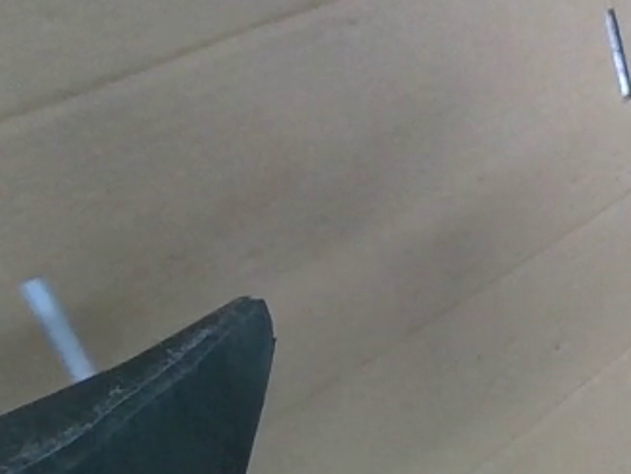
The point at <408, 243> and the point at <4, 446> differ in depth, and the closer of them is the point at <4, 446>.
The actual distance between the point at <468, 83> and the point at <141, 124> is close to 8.8 cm.
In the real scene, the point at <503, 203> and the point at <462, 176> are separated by 1.7 cm, point to point.
